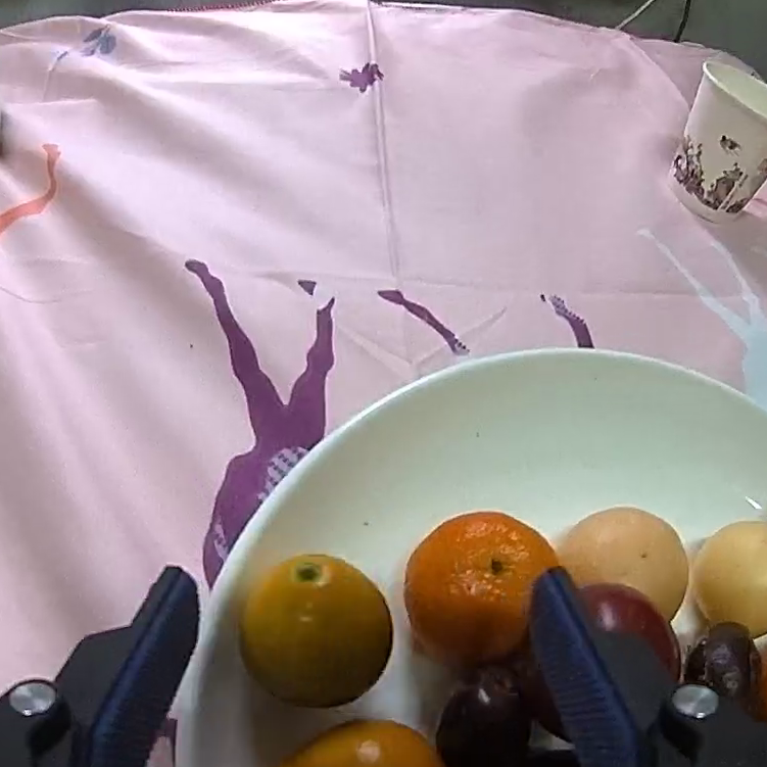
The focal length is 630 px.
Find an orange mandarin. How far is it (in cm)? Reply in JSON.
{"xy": [479, 596], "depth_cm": 15.6}
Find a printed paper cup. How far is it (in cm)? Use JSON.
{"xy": [729, 138], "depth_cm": 28.6}
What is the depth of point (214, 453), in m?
0.219
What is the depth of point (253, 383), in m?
0.235
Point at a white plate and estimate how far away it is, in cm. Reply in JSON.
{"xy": [463, 399], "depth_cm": 20.1}
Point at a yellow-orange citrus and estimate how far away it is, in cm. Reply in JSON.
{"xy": [316, 627], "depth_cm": 14.3}
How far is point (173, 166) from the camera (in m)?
0.313
